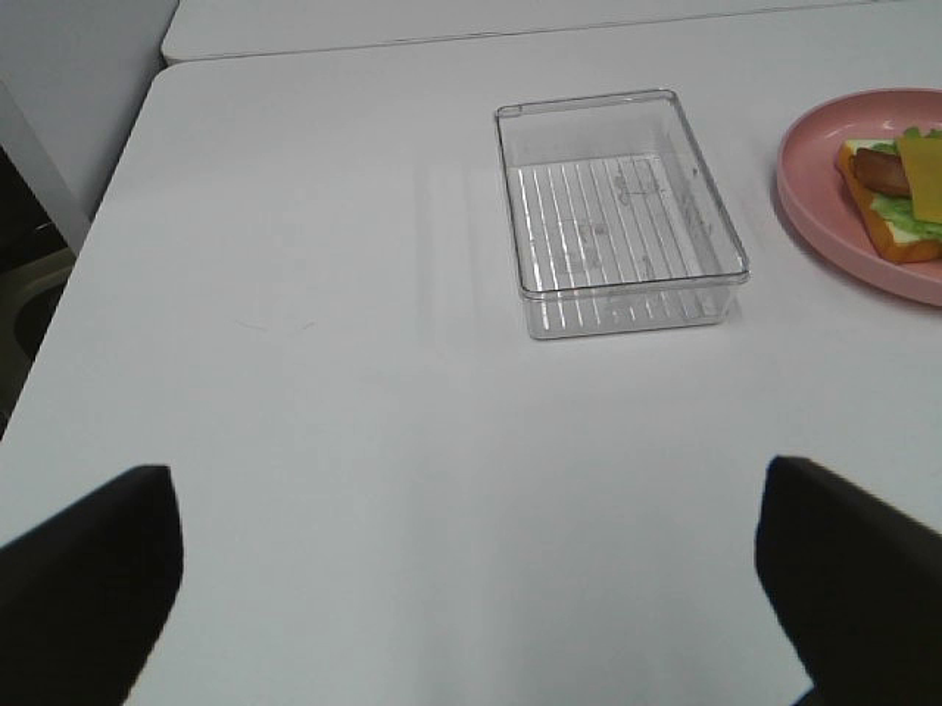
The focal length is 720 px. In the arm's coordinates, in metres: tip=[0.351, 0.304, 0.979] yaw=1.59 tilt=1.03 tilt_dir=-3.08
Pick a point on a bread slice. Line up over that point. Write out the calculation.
Bread slice: pixel (898, 246)
Going straight down, the gripper lands: below the image
Gap right in the image ≈ 0.256 m
Gap up in the image ≈ 0.266 m
Image right, in the arm's axes = (cos(yaw), sin(yaw)) = (cos(1.59), sin(1.59)) = (-0.019, 1.000)
Image up, in the arm's axes = (-sin(yaw), cos(yaw)) = (-1.000, -0.019)
Move = gap right × image right + gap up × image up = 0.256 × (-0.019, 1.000) + 0.266 × (-1.000, -0.019) = (-0.271, 0.251) m
Goal = tip + move = (0.351, 0.304) + (-0.271, 0.251) = (0.080, 0.555) m
Length of the move = √((-0.271)² + 0.251²) = 0.369 m
Lined up before moving (within 0.02 m)? 0.369 ≥ 0.02, so no
